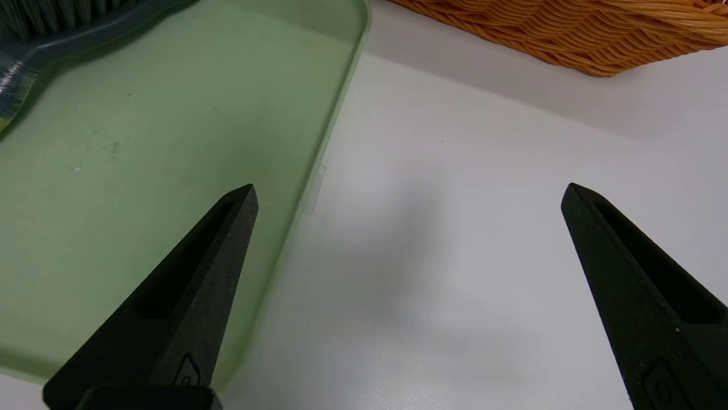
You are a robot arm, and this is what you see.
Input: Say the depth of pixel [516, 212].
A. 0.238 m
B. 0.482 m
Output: A
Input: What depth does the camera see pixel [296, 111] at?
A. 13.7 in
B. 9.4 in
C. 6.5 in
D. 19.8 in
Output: B
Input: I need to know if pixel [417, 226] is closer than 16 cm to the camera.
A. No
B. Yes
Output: A
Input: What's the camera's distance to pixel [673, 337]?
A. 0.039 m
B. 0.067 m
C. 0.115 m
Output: B
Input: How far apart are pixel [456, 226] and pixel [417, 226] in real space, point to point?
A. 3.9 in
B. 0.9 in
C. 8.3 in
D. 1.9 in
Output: B
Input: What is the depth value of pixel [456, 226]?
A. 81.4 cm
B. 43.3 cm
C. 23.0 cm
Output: C
